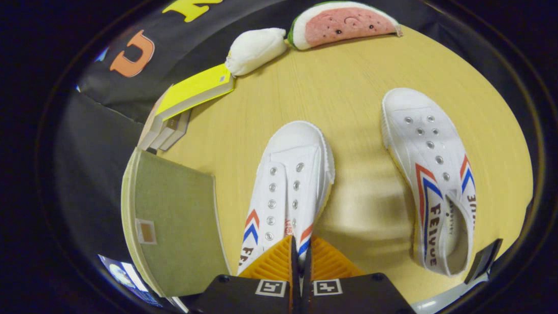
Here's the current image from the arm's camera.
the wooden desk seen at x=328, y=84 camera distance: 26.1 centimeters
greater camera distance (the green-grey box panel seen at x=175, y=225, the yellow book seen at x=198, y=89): The yellow book
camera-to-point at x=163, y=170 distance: 21.9 centimeters
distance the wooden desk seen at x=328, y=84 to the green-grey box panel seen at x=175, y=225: 37.5 centimeters
